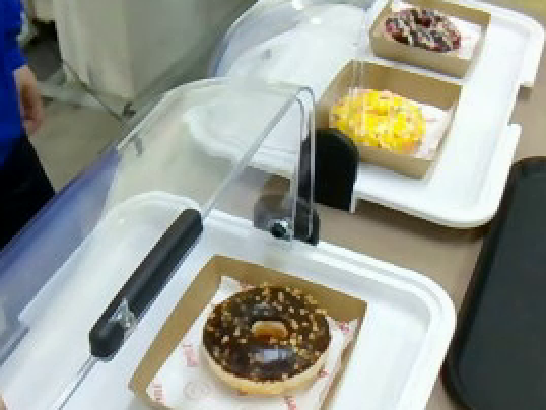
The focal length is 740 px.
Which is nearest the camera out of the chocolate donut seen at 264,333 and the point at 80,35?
chocolate donut seen at 264,333
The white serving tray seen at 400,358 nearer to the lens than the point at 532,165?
yes
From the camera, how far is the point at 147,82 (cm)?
201.3
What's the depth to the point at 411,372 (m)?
0.519
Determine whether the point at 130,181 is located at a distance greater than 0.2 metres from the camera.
yes
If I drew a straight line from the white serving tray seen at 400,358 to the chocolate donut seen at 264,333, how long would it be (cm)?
10.6
